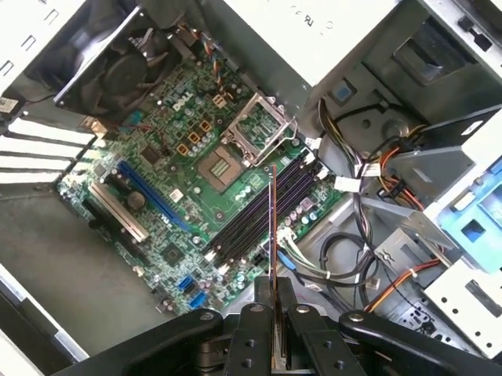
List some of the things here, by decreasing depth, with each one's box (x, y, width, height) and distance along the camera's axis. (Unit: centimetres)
green motherboard: [58, 57, 283, 257], 35.4 cm
black cable bundle: [319, 233, 59, 73], 30.3 cm
black cooling fan: [29, 0, 152, 125], 22.8 cm

